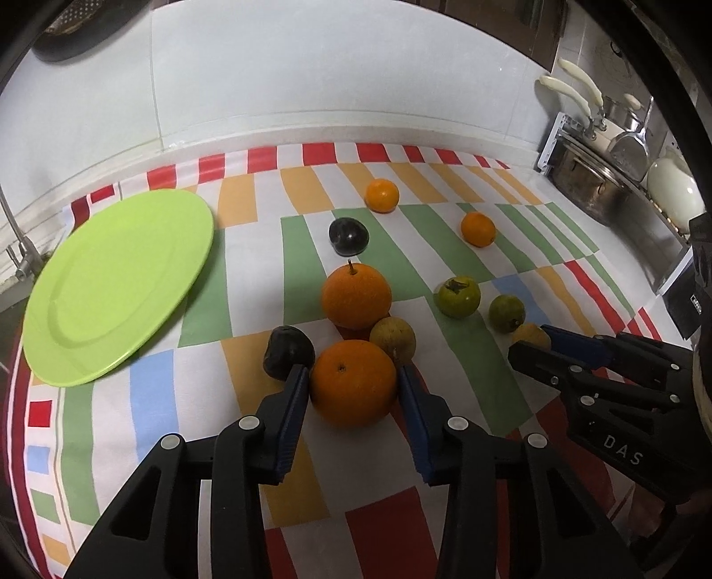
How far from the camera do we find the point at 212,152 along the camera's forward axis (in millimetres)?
269

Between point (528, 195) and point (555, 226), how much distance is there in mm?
79

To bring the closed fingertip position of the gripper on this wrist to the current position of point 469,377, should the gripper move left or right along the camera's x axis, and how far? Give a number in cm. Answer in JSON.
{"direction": "right", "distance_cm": 7.1}

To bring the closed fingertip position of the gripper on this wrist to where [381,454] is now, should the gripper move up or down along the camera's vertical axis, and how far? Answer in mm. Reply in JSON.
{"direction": "down", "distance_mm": 41}

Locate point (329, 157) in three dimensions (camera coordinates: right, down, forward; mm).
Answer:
(-30, -187, 317)

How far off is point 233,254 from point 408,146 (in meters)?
0.307

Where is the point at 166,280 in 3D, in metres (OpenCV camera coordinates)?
(-0.131, -0.016, 0.159)

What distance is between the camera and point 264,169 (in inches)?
11.53

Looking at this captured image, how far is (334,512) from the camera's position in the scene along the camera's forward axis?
0.100 m

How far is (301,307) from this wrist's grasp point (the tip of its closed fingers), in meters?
0.061

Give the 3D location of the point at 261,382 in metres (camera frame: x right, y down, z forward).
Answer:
(-0.049, 0.043, 0.137)

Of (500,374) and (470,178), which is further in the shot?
(470,178)

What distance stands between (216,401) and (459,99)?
1.625 ft

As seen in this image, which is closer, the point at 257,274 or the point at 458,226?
the point at 257,274

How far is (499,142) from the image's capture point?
0.404 meters

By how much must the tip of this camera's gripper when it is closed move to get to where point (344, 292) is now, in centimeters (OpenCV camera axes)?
(-0.4, -4.0, 1.4)

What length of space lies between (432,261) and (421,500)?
0.564 feet

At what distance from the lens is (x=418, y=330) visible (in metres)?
0.170

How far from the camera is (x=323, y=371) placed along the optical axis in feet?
0.362

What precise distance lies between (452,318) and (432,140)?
1.089 ft

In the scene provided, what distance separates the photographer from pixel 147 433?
0.106m

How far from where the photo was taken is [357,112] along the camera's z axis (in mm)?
311

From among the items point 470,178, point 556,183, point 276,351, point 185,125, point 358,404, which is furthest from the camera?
point 556,183

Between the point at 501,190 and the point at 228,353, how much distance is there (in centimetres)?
40.0

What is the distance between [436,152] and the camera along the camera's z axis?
1.204 feet

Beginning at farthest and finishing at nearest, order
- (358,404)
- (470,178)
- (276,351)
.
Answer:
1. (470,178)
2. (276,351)
3. (358,404)

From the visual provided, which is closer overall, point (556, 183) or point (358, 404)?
point (358, 404)
